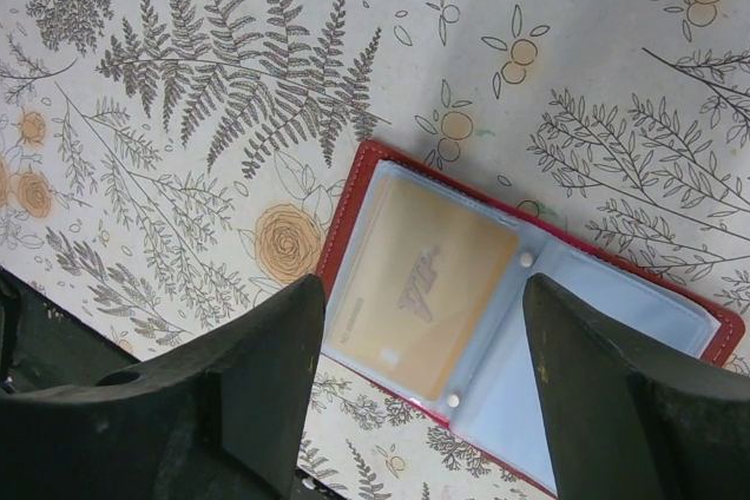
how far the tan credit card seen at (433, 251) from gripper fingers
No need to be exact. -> 5cm
